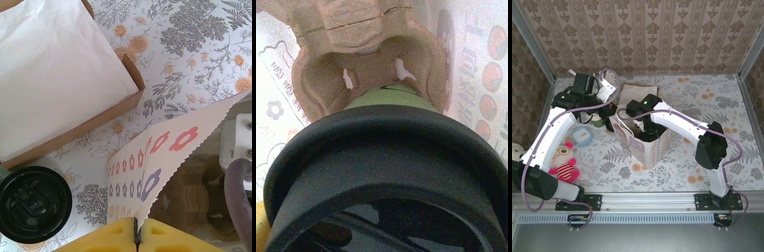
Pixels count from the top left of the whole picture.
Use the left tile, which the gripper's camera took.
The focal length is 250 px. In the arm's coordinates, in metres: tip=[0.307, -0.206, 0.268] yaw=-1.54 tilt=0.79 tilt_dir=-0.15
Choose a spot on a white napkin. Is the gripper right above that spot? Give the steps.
White napkin: at (35, 64)
Spot straight below the gripper: (104, 225)
Gap right in the image ~ -0.100 m
Gap up in the image ~ 0.206 m
Image right, in the arm's axes = (cos(yaw), sin(yaw)) = (cos(-1.54), sin(-1.54)) = (0.031, -1.000)
Image up, in the arm's axes = (-sin(yaw), cos(yaw)) = (1.000, 0.031)
Move = gap right * image right + gap up * image up = -0.100 * (0.031, -1.000) + 0.206 * (1.000, 0.031) = (0.203, 0.106) m
Goal = tip + move = (0.307, -0.206) + (0.203, 0.106) = (0.510, -0.100) m
Length of the move = sqrt(0.203**2 + 0.106**2) = 0.229 m
Lined up (within 0.02 m)? 0.229 >= 0.02, so no
